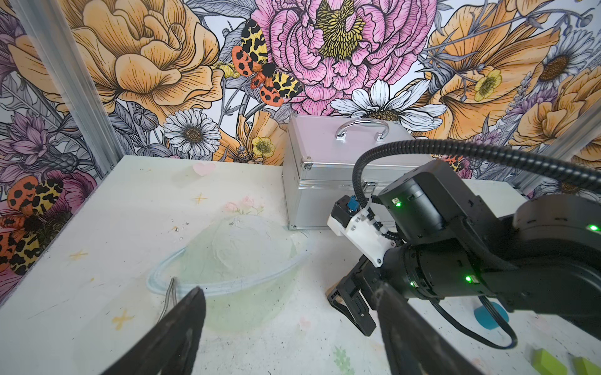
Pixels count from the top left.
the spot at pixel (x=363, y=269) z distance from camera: 26.5 centimeters
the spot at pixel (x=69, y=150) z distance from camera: 41.6 centimeters
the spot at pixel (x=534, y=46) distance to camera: 43.8 centimeters
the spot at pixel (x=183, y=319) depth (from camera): 7.7 centimeters
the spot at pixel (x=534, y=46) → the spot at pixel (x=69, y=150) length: 96.5 centimeters
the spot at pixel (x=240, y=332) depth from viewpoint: 29.2 centimeters
